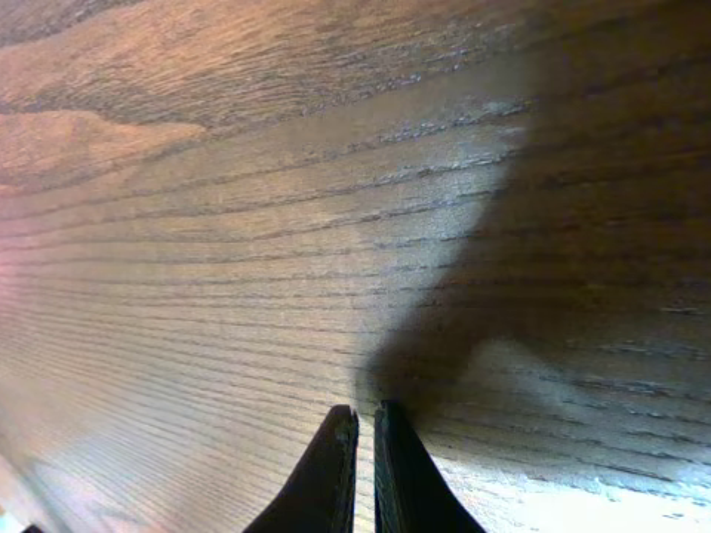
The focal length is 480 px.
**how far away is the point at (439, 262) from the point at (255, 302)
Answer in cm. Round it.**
5 cm

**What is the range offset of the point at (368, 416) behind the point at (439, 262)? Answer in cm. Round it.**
3 cm

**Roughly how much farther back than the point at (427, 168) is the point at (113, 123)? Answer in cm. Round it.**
4 cm

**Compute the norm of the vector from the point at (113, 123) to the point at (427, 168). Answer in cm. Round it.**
7 cm

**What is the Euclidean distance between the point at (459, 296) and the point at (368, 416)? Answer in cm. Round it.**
4 cm

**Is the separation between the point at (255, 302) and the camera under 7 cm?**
no

